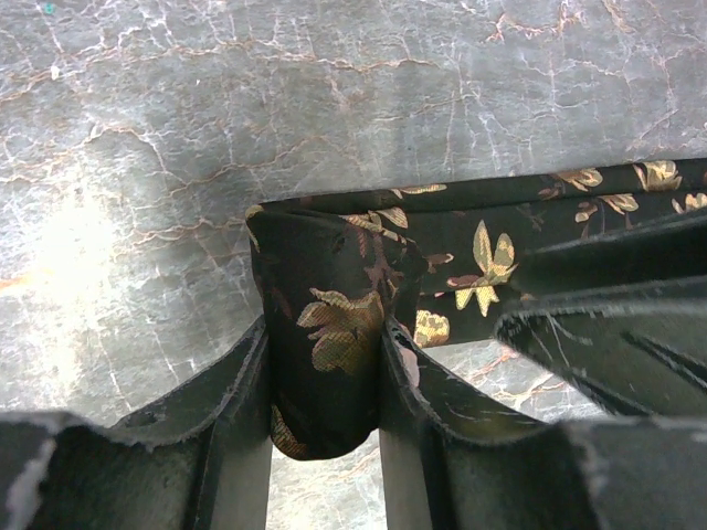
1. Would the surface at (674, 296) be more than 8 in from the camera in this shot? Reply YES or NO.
NO
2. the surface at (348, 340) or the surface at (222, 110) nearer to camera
surface at (348, 340)
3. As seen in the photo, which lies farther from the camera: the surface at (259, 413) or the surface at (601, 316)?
surface at (601, 316)
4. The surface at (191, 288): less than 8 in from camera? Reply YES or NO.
YES
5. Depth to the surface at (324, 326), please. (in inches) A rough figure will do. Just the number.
4
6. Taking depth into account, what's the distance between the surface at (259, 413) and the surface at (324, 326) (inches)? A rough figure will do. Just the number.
1
